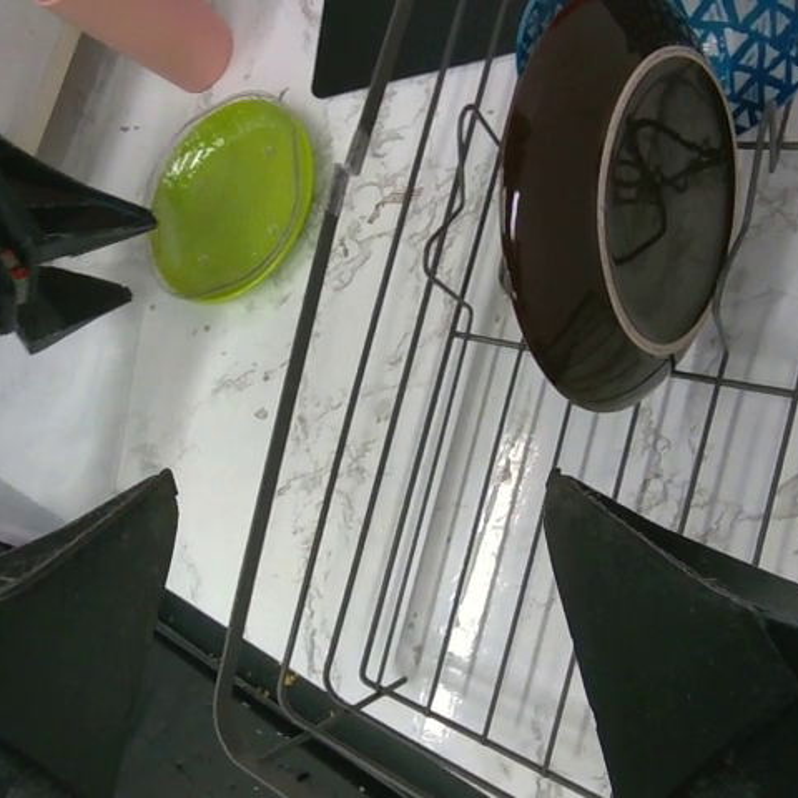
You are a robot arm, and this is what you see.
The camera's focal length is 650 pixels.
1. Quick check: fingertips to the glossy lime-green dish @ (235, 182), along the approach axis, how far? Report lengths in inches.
~13.7 inches.
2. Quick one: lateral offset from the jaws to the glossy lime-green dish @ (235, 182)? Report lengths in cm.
Left: 9.2 centimetres.
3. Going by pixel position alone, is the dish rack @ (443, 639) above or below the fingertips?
Below.
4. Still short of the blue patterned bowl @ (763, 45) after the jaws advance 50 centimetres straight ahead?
No.
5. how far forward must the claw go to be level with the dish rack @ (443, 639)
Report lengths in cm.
~4.8 centimetres.
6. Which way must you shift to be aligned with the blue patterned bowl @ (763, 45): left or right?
Right.
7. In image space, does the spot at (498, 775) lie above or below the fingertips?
Below.
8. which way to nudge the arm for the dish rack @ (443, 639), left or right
Right.
